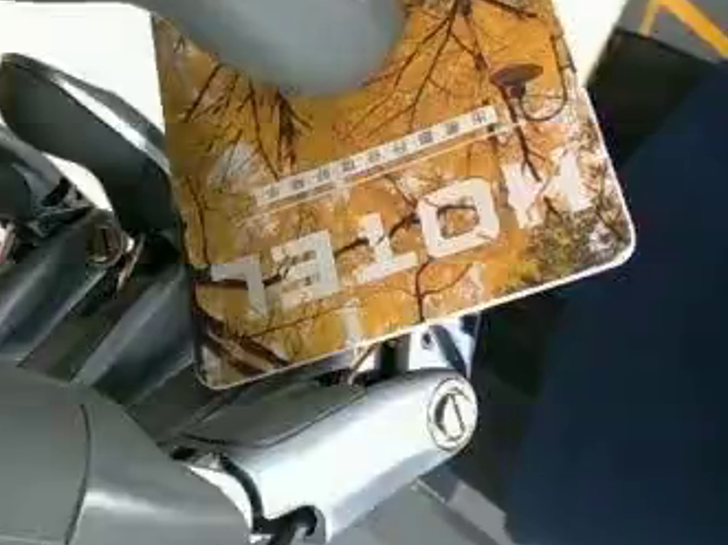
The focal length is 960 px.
### distance camera the surface at x=693, y=528
[inches]
Estimated at 22.6 in.

### Give me the depth of the surface at x=680, y=442. [inches]
It's 22.6 in away.

### What's the depth to the surface at x=575, y=537 in inches?
It's about 25.6 in away.

### Checking: how far is the surface at x=546, y=513 from my camera right now in inches?
Roughly 26.1 in from the viewpoint.

### From where this photo was taken, how far away is the surface at x=625, y=526 in inches?
The surface at x=625, y=526 sits about 24.0 in away.

### Give me the range from the camera to the surface at x=636, y=482. [inches]
Looks like 23.5 in.

### From the camera, how far is the surface at x=537, y=473 in inches?
I'd say 25.7 in.

### What is the distance between the surface at x=680, y=442 and the surface at x=625, y=526, measured point to point in inches?
I'd say 2.9 in.

